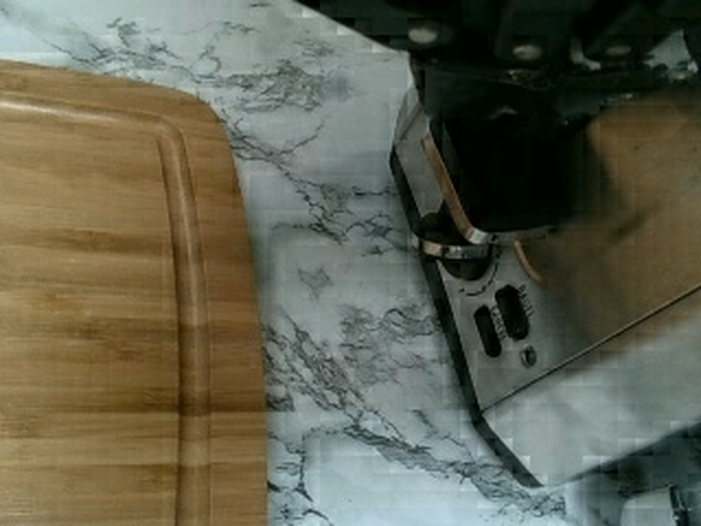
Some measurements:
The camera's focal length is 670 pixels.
is there a toaster here
=> yep
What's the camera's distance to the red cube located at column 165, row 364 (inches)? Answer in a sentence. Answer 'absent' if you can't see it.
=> absent
